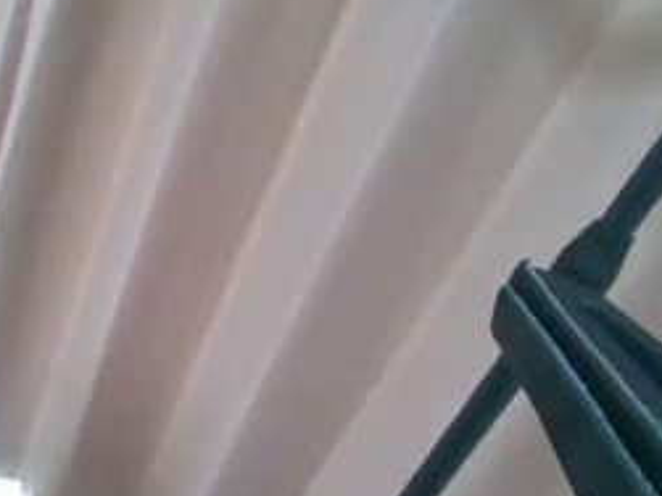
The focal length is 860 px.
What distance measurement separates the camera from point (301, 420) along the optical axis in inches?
36.25

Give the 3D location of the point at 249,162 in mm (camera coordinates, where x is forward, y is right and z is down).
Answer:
(812, -77, -79)

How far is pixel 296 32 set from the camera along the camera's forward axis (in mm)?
749

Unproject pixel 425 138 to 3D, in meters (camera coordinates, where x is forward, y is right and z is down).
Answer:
(0.773, 0.076, -0.091)

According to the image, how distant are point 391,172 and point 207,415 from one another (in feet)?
1.180

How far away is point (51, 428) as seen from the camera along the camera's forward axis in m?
1.044

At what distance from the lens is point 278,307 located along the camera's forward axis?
88.3cm

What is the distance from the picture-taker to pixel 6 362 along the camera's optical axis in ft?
3.329

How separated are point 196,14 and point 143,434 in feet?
1.601

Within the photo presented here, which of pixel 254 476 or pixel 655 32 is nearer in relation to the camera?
pixel 655 32

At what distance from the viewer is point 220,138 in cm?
80.7

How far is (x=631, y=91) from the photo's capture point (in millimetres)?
710

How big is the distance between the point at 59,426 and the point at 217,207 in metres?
0.406

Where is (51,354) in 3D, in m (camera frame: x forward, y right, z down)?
(0.997, -0.338, 0.129)

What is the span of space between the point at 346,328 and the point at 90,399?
346 mm

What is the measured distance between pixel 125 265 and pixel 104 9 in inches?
10.55

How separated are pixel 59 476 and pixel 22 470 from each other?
6.9 cm

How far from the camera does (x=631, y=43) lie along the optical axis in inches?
27.38

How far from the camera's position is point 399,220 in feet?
2.648
